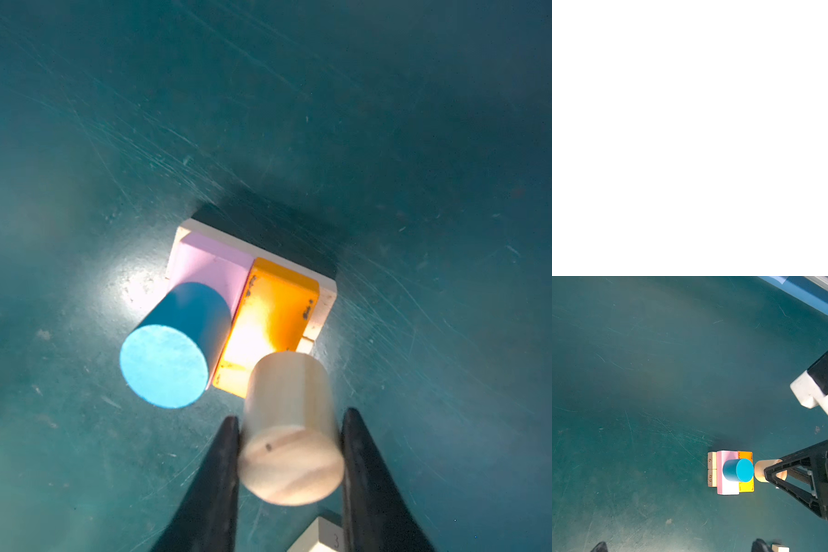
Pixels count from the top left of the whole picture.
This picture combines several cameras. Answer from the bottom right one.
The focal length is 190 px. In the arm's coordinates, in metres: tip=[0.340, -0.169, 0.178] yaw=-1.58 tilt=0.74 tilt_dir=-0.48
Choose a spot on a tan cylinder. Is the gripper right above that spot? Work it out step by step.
Tan cylinder: at (760, 470)
Where the gripper would land: (629, 502)
Error right in the picture ≈ 0.168 m
Error up in the picture ≈ 0.037 m
Picture right, in the arm's axes = (cos(yaw), sin(yaw)) = (cos(-1.58), sin(-1.58)) = (-0.009, -1.000)
Picture up, in the arm's axes = (-sin(yaw), cos(yaw)) = (1.000, -0.009)
Move = error right × picture right + error up × picture up = 0.168 × (-0.009, -1.000) + 0.037 × (1.000, -0.009) = (0.035, -0.168) m
New position = tip + move = (0.340, -0.169) + (0.035, -0.168) = (0.375, -0.337) m
Distance to move = √(0.035² + (-0.168)²) = 0.172 m
Lined up (within 0.02 m)? 0.172 ≥ 0.02, so no
